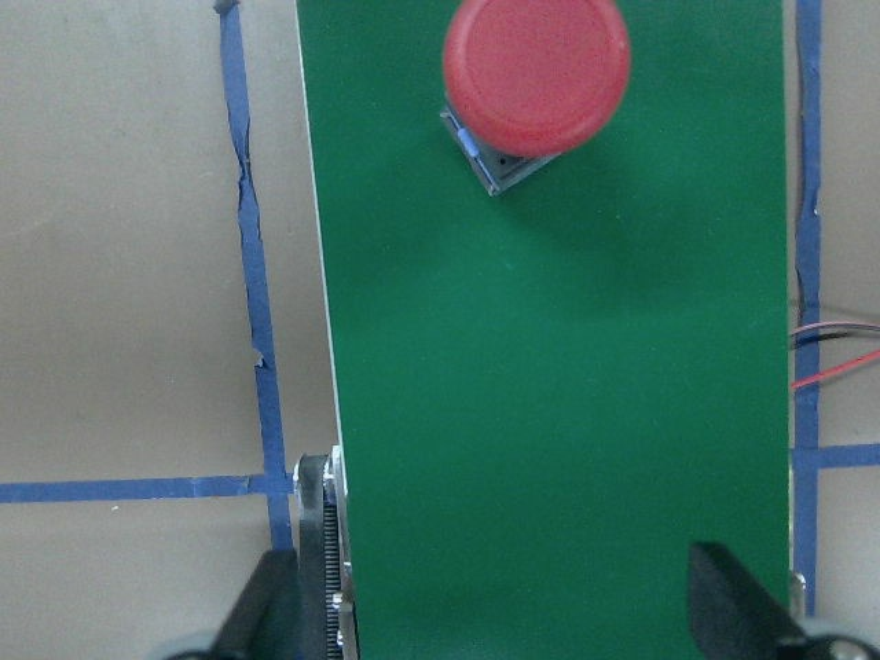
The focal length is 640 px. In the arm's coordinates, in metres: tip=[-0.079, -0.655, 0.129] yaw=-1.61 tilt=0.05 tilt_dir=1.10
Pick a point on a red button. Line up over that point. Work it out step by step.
Red button: pixel (536, 69)
Spot straight below the gripper: (486, 484)
Gap right in the image ~ 0.012 m
Gap up in the image ~ 0.117 m
Image right, in the arm's axes = (cos(yaw), sin(yaw)) = (cos(-1.61), sin(-1.61)) = (-0.039, -0.999)
Image up, in the arm's axes = (-sin(yaw), cos(yaw)) = (0.999, -0.039)
Move = gap right * image right + gap up * image up = 0.012 * (-0.039, -0.999) + 0.117 * (0.999, -0.039) = (0.116, -0.017) m
Goal = tip + move = (-0.079, -0.655) + (0.116, -0.017) = (0.037, -0.672) m
Length of the move = sqrt(0.116**2 + (-0.017)**2) = 0.117 m
Lined up before moving (within 0.02 m)? 0.117 >= 0.02, so no
